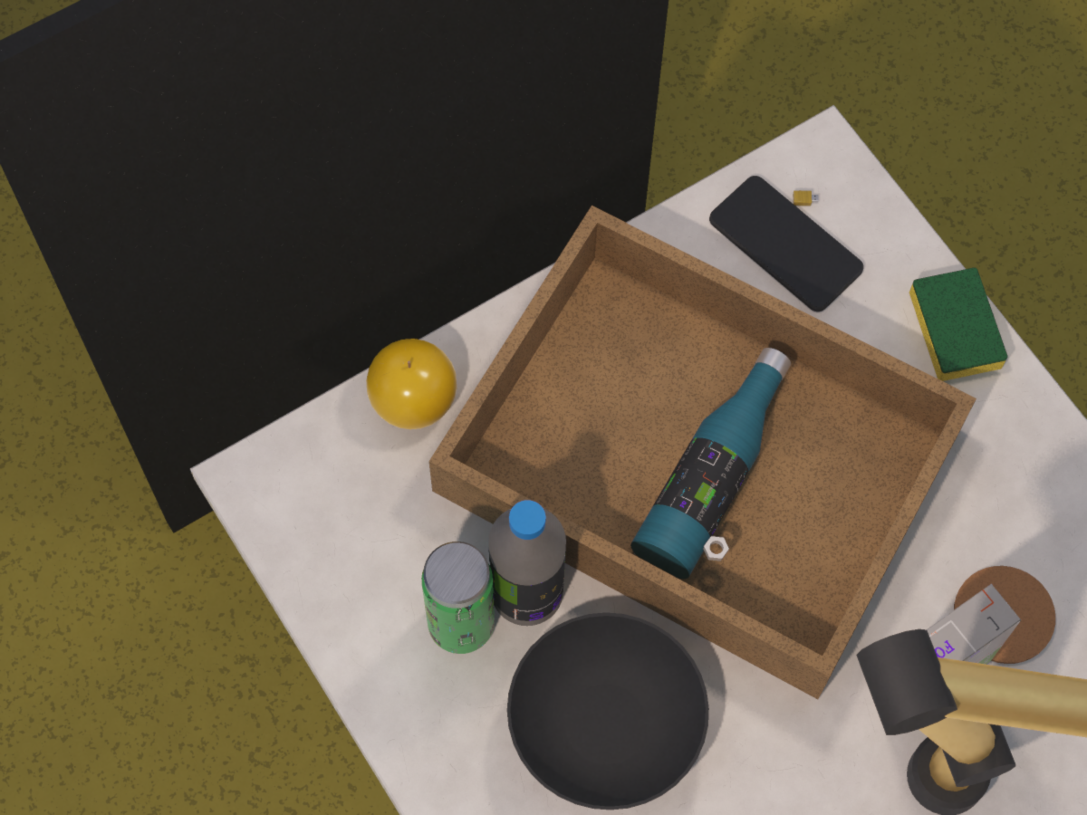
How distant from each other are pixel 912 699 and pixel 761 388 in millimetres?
569

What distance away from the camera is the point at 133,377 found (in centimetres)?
235.3

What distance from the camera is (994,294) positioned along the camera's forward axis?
9.647ft

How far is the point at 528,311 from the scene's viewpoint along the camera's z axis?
1.893 meters

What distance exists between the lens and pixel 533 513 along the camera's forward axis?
1688 mm

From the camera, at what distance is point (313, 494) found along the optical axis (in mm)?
1900

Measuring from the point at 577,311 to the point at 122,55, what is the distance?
486 mm

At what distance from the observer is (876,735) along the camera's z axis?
181.5 cm

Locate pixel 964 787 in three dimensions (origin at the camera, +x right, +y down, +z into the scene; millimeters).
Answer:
(360, 325, 1753)

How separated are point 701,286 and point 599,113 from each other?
0.603 metres

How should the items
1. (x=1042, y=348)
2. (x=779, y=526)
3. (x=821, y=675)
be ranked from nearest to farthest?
1. (x=821, y=675)
2. (x=779, y=526)
3. (x=1042, y=348)

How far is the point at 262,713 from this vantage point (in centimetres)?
268.8

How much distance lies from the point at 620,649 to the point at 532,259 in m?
0.988

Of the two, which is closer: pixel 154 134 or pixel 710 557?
pixel 710 557

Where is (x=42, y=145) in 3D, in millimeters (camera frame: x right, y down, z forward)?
(-460, -241, 1884)

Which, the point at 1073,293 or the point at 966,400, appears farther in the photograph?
the point at 1073,293

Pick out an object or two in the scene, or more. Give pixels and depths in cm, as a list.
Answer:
- jar (458, 597): 171.0 cm
- sponge (957, 324): 194.7 cm

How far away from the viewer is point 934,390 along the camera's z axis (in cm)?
186.6
